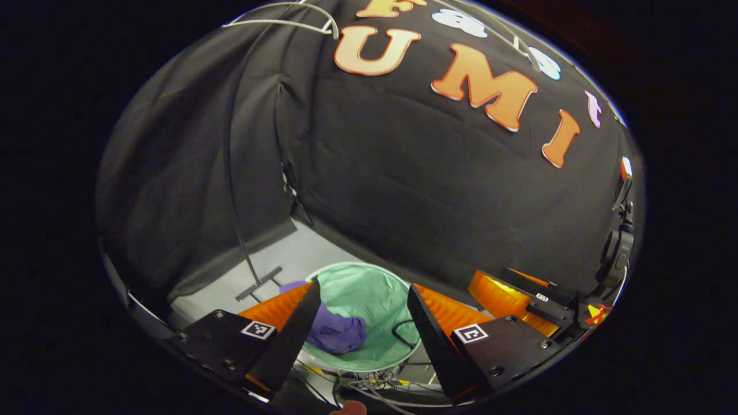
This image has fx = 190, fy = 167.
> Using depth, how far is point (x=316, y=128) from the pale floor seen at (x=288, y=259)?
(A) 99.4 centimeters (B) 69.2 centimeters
(B) 69.2 centimeters
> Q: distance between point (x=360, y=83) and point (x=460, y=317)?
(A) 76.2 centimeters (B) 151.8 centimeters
(A) 76.2 centimeters
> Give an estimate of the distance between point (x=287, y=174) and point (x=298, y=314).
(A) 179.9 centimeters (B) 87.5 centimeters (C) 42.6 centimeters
(B) 87.5 centimeters
